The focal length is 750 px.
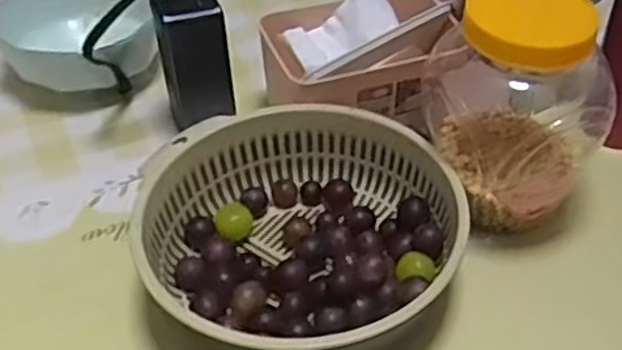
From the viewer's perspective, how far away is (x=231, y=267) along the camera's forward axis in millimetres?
566

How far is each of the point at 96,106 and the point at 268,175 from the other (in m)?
0.20

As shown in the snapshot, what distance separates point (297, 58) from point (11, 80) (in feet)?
0.93

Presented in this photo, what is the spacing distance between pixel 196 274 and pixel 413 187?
7.07 inches

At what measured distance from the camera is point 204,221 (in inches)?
23.43

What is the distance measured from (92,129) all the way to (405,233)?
309mm

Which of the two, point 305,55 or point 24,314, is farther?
point 305,55

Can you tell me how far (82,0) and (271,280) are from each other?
1.197ft

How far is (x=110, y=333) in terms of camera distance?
56.5 cm

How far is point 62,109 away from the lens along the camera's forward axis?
2.432ft

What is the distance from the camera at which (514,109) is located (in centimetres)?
65.7

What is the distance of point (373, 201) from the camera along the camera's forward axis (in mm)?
636

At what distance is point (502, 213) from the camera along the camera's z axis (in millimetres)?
585

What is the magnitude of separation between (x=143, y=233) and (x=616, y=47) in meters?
0.42

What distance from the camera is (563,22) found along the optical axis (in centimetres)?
51.3

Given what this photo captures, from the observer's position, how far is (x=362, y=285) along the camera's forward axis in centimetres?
53.5

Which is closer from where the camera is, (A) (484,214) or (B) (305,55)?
(A) (484,214)

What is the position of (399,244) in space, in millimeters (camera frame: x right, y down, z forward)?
(70, 54, 581)

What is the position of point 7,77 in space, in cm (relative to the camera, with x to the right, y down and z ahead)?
(-27.6, -9.2, 76.9)

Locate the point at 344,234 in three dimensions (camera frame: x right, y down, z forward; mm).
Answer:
(28, 46, 587)
